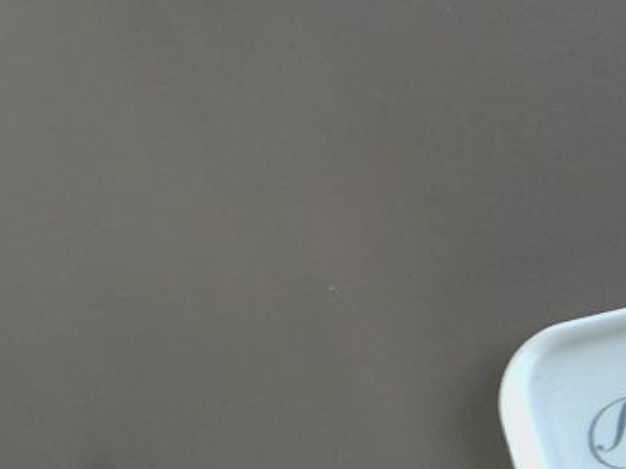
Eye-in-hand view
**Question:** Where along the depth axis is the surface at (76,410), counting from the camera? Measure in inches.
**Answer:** 16.7 inches

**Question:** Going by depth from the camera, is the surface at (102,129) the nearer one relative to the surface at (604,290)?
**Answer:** No

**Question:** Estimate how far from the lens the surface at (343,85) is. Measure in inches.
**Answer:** 14.1 inches

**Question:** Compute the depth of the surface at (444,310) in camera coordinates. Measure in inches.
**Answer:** 13.6 inches

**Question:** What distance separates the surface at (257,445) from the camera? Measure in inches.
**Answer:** 15.1 inches

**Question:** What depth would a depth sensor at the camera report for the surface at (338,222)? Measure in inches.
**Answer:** 14.3 inches

